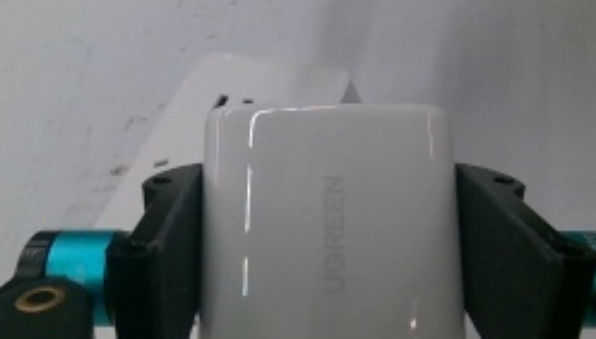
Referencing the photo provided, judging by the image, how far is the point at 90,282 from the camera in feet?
0.23

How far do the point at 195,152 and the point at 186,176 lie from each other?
14.4cm

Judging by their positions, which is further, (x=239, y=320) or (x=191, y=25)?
(x=191, y=25)

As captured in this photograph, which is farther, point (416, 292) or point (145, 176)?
point (145, 176)

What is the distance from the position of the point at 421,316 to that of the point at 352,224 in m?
0.02

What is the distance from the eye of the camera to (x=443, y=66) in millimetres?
242

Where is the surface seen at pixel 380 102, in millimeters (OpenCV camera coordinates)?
(38, -31, 244)

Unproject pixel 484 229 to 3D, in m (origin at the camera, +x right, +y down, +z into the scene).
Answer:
(0.028, 0.009, 0.079)

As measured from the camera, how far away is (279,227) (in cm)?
8.1

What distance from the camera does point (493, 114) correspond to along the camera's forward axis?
8.64 inches

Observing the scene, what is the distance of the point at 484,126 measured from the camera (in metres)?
0.22

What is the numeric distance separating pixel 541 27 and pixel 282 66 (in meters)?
0.11

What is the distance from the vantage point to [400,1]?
0.27 meters

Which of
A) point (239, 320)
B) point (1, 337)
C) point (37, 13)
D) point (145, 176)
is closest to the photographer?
point (1, 337)

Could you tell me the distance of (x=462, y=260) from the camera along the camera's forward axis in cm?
8.6

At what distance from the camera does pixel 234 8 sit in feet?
1.06

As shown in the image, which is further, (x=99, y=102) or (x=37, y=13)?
(x=37, y=13)

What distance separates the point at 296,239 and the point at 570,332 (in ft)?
0.13

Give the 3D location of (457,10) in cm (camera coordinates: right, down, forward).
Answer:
(7.6, -7.6, 25.6)

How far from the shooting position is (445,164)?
0.284ft

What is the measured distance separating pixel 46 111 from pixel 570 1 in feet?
1.00

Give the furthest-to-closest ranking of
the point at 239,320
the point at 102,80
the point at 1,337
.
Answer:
the point at 102,80
the point at 239,320
the point at 1,337
